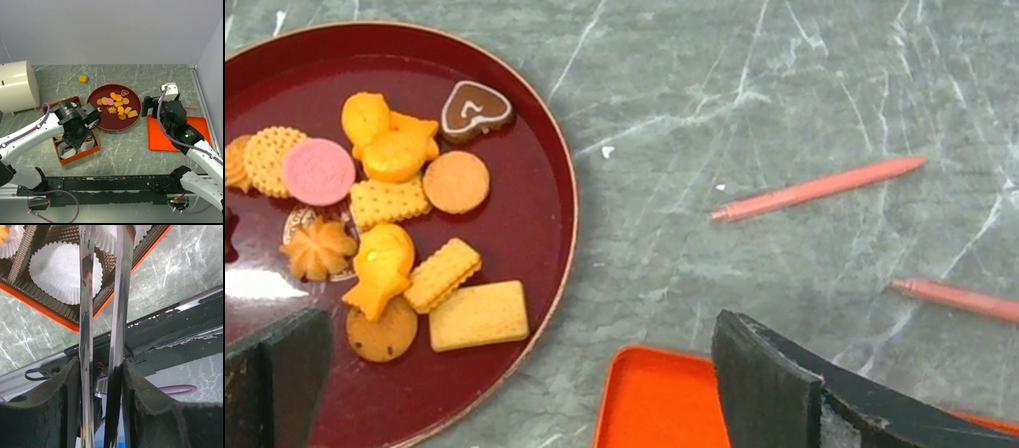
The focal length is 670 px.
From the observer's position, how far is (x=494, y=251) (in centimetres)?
40.0

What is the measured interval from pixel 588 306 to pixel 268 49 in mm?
286

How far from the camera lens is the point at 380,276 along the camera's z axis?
36.7 cm

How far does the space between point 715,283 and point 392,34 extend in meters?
0.28

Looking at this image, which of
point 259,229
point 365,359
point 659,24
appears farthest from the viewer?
point 659,24

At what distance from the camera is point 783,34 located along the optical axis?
1.619 ft

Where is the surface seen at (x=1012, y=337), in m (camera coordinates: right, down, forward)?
(0.219, 0.064, 0.399)

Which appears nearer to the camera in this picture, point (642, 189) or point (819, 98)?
point (642, 189)

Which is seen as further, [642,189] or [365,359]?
[642,189]

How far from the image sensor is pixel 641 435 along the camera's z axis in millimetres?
358

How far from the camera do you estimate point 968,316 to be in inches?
15.88

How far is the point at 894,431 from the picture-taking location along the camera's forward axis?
81mm

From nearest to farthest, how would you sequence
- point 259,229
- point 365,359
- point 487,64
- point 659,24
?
1. point 365,359
2. point 259,229
3. point 487,64
4. point 659,24

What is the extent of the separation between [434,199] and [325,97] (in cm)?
12.5

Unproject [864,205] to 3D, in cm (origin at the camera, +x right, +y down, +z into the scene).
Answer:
(14.9, -1.1, 43.2)

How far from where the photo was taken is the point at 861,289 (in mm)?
407

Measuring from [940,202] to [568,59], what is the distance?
25.9 cm

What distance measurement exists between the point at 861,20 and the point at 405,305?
376mm

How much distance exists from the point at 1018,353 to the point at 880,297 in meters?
0.08

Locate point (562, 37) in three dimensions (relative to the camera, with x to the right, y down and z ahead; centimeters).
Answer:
(-4.4, -13.5, 48.3)

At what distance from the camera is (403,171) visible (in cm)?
39.9

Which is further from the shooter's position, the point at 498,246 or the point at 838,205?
the point at 838,205

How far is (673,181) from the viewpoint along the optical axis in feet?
1.42
